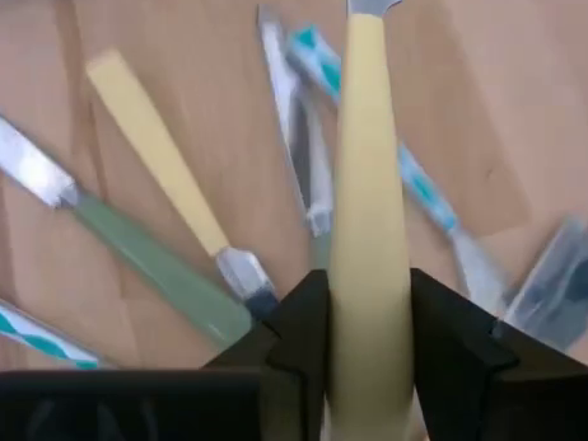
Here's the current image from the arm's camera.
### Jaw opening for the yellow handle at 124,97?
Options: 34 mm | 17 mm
17 mm

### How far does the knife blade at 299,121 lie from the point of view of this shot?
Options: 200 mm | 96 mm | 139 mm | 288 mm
200 mm

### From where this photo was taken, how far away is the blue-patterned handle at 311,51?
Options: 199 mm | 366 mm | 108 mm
199 mm

